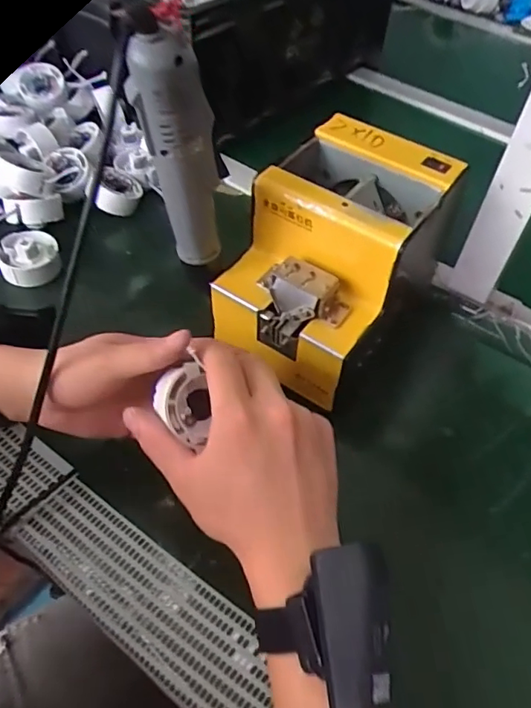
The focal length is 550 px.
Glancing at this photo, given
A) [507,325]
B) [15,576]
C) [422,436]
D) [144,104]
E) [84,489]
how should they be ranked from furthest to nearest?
1. [15,576]
2. [507,325]
3. [422,436]
4. [84,489]
5. [144,104]

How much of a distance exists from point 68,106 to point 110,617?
0.578 meters

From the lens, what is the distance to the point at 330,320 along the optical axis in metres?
0.402

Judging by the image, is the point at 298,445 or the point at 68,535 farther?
the point at 68,535

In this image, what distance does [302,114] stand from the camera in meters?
0.740

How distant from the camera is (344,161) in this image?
0.445 metres

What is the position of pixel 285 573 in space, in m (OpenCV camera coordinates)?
(0.011, 0.121, 0.307)

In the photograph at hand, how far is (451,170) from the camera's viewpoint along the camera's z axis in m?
0.414

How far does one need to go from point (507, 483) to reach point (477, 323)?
6.10 inches

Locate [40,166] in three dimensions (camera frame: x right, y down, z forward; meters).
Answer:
(-0.235, -0.196, 0.582)

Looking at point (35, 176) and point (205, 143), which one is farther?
point (35, 176)

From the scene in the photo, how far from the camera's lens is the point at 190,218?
0.380 meters

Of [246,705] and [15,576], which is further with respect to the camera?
[15,576]

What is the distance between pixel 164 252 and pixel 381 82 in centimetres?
49.4

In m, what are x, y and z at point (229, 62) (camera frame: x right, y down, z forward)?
(-0.043, -0.347, 0.653)

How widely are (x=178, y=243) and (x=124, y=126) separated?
1.040ft

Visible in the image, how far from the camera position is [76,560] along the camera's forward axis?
37.1 centimetres

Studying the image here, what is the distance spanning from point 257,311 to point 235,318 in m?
0.033

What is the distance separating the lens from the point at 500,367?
48.6 centimetres

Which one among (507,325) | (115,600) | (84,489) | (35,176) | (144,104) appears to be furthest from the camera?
(35,176)

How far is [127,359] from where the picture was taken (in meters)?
0.331

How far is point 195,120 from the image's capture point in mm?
321

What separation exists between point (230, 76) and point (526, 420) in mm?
531
